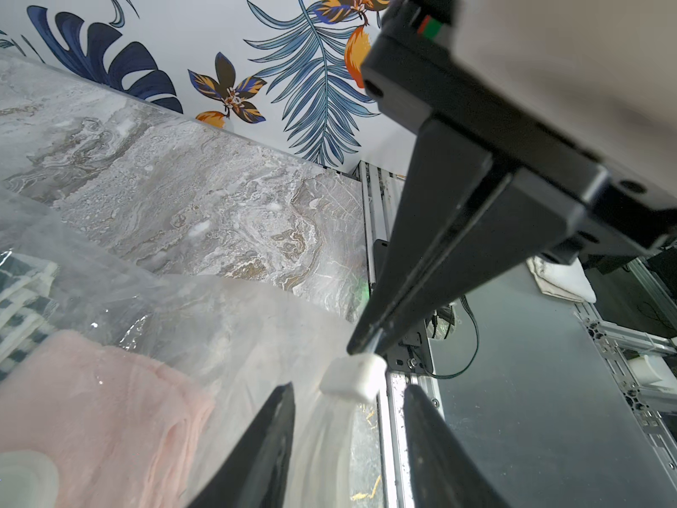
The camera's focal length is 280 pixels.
how far is the hand from the small plastic slider clip at (353, 373) at the finger tips
Answer in cm. Reply in plain English.

The small plastic slider clip at (353, 373) is 1.2 cm away.

